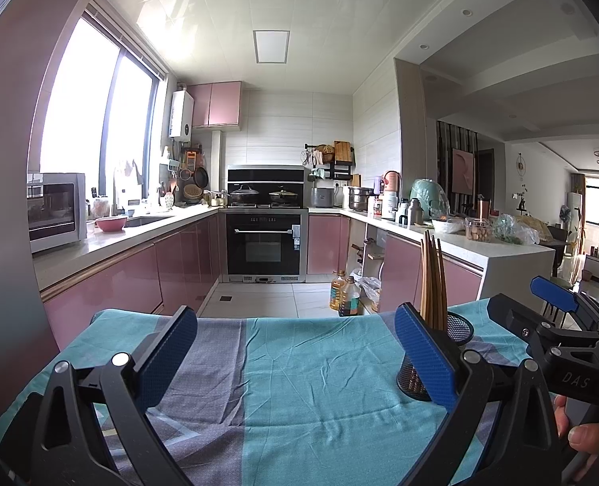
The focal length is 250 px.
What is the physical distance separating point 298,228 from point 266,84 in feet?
5.688

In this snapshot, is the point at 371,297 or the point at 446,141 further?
the point at 446,141

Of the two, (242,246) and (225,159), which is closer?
(242,246)

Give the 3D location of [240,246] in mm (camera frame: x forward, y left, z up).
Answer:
(2387, 581, -34)

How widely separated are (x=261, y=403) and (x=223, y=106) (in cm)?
278.3

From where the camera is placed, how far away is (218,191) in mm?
2631

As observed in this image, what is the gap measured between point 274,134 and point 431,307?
2.797 meters

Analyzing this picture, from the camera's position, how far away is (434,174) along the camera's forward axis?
2910mm

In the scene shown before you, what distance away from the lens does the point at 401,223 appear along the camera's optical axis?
1.408 meters

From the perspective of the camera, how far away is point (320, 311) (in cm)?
196.1

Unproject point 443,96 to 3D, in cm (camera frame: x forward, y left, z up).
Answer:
(222.9, -176.9, 176.8)

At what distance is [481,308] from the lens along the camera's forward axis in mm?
456

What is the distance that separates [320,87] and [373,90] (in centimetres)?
75.5

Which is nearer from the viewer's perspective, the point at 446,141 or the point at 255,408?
the point at 255,408

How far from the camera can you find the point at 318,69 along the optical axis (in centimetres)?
203.7

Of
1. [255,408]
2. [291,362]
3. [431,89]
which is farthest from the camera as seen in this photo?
[431,89]

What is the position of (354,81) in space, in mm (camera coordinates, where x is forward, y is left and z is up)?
(2257, -625, 1787)

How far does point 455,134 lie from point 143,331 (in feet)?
13.755

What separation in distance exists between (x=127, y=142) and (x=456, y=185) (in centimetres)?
398.2

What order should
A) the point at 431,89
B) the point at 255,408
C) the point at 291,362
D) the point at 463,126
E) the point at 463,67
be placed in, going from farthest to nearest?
the point at 463,126, the point at 431,89, the point at 463,67, the point at 291,362, the point at 255,408

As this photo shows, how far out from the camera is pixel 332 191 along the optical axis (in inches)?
99.99

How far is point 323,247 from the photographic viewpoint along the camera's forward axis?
2.481 meters

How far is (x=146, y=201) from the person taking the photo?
1.867m
